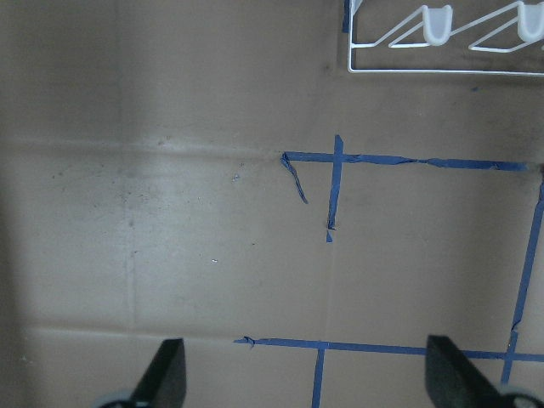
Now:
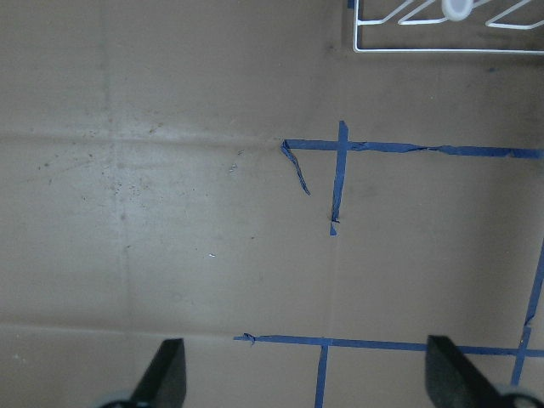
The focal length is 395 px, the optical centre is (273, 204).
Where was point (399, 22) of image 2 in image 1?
[389, 45]
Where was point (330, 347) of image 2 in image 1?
[326, 350]
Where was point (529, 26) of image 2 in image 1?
[508, 50]
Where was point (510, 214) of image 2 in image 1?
[495, 223]
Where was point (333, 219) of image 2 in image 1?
[329, 227]
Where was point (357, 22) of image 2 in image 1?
[351, 45]
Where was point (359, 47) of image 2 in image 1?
[353, 67]
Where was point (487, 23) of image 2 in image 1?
[469, 47]
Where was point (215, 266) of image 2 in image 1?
[217, 271]
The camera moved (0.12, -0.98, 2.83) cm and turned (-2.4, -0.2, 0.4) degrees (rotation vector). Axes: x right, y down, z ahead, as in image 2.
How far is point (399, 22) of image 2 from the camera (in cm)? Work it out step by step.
Same point in image 1: (389, 45)
Lens distortion: small
Without the rotation = (389, 45) rotated by (2.4, 0.2, -0.4) degrees = (391, 24)
Parallax in x = 391 − 399 = -8 px, too small to triangulate
Estimated depth ≈ 38.7 cm
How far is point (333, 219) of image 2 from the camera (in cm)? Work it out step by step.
Same point in image 1: (329, 227)
Lens distortion: small
Without the rotation = (329, 227) rotated by (2.4, 0.2, -0.4) degrees = (330, 210)
Parallax in y = 210 − 219 = -9 px, too small to triangulate
Estimated depth ≈ 44.6 cm
